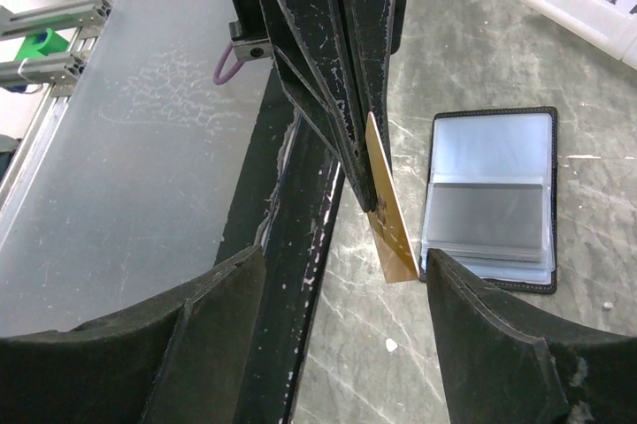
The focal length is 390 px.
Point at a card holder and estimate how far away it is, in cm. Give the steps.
Pixel: (489, 212)
Endpoints: (427, 199), (555, 200)
Size in the image = √((555 − 427)² + (200 − 199)²) = 128 px
Actual size ≈ 10.0 cm
Distance = focal length × actual size ÷ size in the image = 390 × 10.0 ÷ 128 = 30.5 cm
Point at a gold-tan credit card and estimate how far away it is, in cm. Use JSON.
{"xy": [387, 243], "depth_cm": 15.2}
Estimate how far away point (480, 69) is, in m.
0.367
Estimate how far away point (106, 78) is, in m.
0.592
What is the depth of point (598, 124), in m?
0.312
